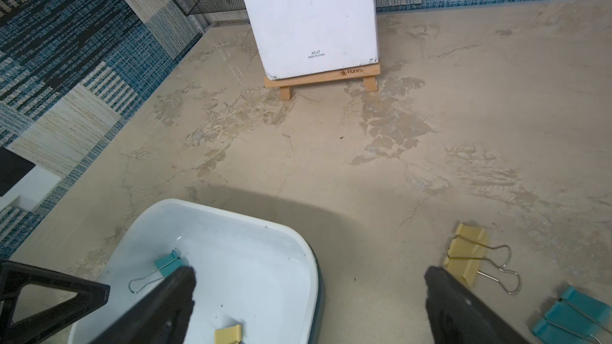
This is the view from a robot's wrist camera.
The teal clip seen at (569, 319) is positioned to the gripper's right.
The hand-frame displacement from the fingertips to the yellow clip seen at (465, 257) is 15 centimetres to the right, 10 centimetres down and 10 centimetres forward.
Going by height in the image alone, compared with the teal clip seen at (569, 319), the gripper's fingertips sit higher.
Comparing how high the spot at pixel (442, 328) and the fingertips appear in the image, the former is lower.
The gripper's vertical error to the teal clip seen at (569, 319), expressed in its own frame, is 12 centimetres down.
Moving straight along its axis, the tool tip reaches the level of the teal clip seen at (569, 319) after 6 centimetres.
